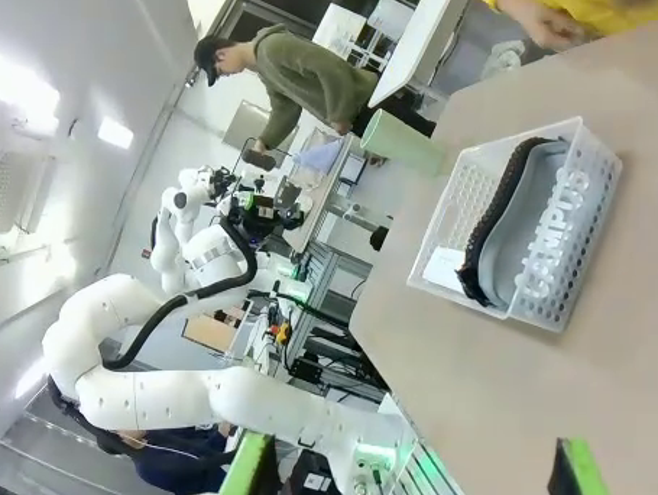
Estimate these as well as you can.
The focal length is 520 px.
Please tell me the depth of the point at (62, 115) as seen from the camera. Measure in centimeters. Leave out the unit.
301.4
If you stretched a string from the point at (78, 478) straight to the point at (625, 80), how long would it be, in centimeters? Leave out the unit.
423.3
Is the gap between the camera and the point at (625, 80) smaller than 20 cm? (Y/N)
N
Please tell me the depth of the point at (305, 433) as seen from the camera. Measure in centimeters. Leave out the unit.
94.5
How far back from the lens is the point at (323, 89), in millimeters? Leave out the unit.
2245
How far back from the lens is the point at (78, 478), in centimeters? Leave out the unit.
347.6
